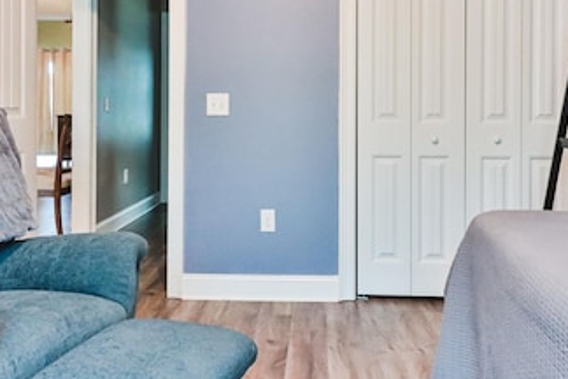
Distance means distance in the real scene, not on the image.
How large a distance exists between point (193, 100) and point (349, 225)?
100 centimetres

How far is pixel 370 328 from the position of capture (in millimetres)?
2917

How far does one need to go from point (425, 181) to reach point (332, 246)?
0.58 metres

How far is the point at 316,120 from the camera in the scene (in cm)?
321

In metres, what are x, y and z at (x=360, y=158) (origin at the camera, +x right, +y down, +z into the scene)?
(0.39, -0.16, 3.29)

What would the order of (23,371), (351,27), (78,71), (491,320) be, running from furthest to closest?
(78,71) → (351,27) → (491,320) → (23,371)

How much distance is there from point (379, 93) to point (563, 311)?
2096 mm

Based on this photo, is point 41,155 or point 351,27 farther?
point 41,155

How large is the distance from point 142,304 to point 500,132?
6.45 ft

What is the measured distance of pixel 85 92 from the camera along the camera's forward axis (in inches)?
174

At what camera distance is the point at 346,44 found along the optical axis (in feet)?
10.3

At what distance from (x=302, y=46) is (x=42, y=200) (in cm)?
456

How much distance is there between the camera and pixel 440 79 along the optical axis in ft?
10.6

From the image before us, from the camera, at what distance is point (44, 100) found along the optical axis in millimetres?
9913

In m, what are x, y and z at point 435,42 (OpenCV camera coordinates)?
(0.76, -0.74, 3.20)

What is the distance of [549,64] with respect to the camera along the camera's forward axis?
3.20m

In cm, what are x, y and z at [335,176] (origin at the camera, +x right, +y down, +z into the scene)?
(26, -7, 323)

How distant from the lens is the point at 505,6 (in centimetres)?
317

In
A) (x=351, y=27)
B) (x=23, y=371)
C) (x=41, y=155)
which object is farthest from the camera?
(x=41, y=155)

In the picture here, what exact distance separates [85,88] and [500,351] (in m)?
3.54

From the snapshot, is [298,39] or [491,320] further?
[298,39]

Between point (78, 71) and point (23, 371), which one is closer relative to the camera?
point (23, 371)

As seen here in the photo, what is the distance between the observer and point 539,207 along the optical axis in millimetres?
3288
